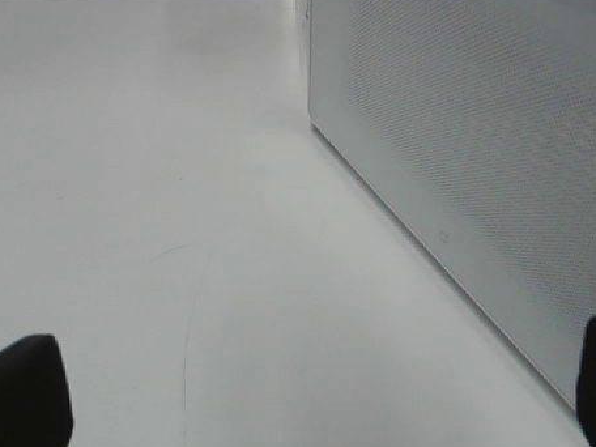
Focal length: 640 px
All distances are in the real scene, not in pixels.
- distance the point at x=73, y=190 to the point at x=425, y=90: 28.6 cm
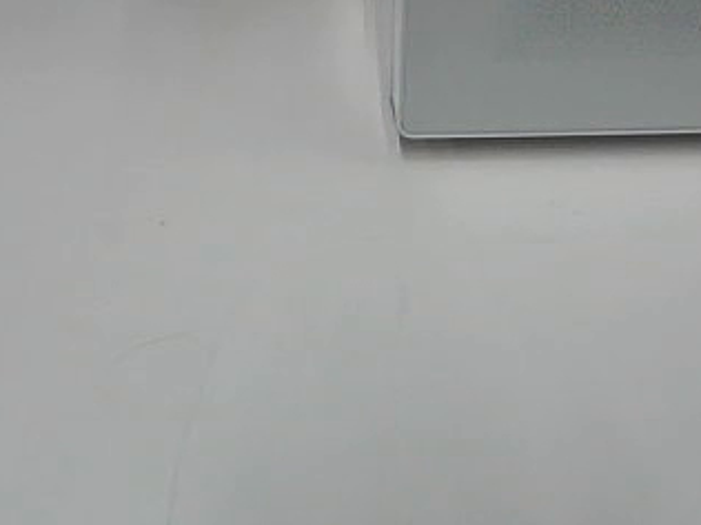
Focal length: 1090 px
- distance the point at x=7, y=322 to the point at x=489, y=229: 22.0 cm
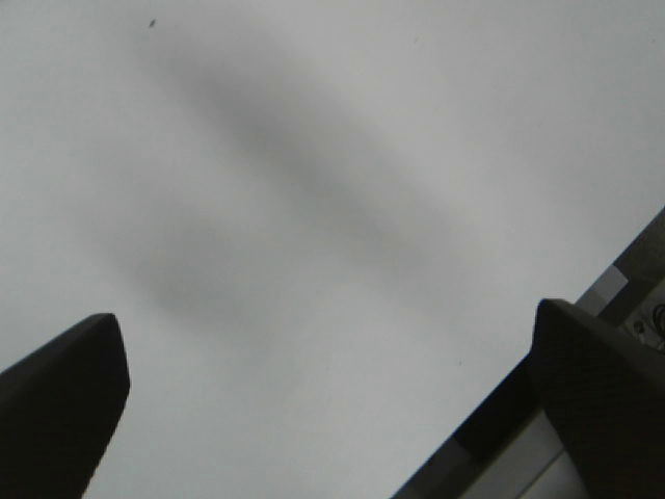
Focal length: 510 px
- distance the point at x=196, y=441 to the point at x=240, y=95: 17.0 cm
